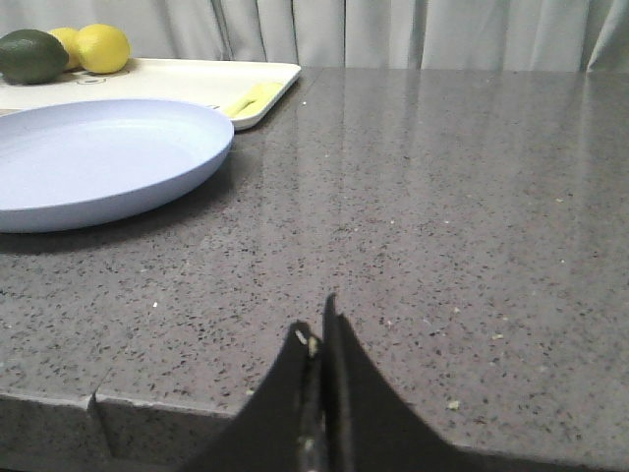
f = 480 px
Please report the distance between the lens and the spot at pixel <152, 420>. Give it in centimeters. 19.1 centimeters
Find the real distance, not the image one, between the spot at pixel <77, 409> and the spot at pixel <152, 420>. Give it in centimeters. 3.0 centimeters
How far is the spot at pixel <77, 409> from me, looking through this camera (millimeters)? 190 millimeters
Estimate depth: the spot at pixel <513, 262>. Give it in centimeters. 27.1 centimeters
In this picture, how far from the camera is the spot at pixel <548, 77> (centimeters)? 65.4 centimeters
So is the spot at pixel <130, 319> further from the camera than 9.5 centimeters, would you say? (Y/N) Y
